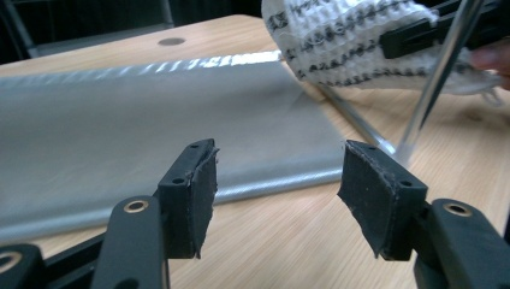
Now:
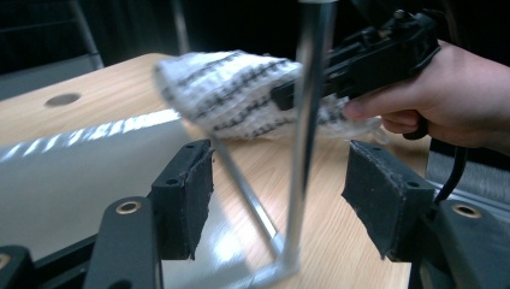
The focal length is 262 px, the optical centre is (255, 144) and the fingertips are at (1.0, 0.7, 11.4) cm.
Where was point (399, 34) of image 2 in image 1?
out of view
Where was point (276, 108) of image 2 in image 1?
[380, 56]
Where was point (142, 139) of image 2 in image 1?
[247, 72]
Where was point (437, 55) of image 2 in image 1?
out of view
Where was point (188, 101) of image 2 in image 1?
[300, 29]
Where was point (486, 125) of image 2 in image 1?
out of view
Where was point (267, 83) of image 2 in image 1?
[383, 24]
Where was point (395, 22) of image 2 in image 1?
out of view
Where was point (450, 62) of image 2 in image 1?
out of view
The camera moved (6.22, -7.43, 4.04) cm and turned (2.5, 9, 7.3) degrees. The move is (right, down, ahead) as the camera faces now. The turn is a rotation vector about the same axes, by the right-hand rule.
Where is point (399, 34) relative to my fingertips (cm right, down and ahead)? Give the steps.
In image 1: out of view, so can't triangulate
Depth ~ 19.3 cm
Right of the camera ~ 10.8 cm
Down from the camera ~ -8.2 cm
Offset = (right, down, depth) - fingertips = (10.8, -8.2, 19.3) - (1.0, 0.7, 11.4) = (9.8, -8.9, 7.9) cm
Would the fingertips close on that exact spot? no
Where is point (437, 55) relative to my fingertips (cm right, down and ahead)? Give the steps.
In image 1: out of view, so can't triangulate
Depth ~ 20.3 cm
Right of the camera = (x - centre x) * depth / focal length = (437 - 255) * 20.3 / 262 = 14.1 cm
Down from the camera = (y - centre y) * depth / focal length = (55 - 144) * 20.3 / 262 = -6.9 cm
Offset = (right, down, depth) - fingertips = (14.1, -6.9, 20.3) - (1.0, 0.7, 11.4) = (13.1, -7.6, 8.9) cm
Would the fingertips close on that exact spot? no
